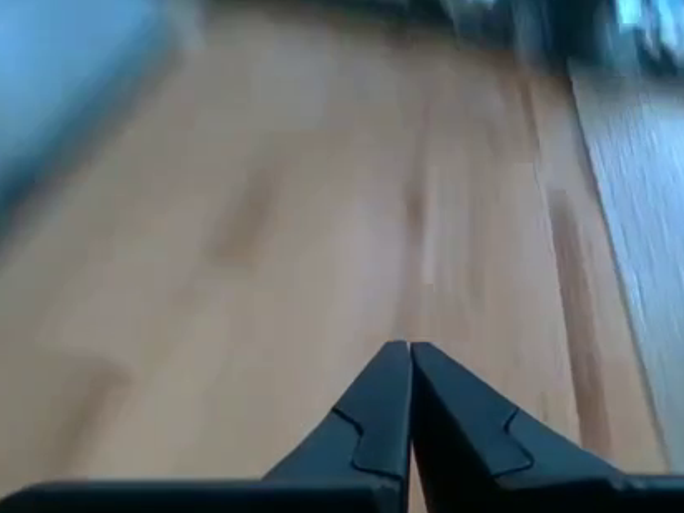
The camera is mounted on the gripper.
Please estimate how far pixel (405, 183) lies from pixel (85, 4). Report lengths in mm. No need to be exact. -> 339
How far is it from pixel (606, 135) over to pixel (158, 138)? Report lengths in mm. No need to be exact. -> 354
Let me check the distance from pixel (20, 211) to pixel (585, 312). Report lengths in mm. No need to be exact. -> 330
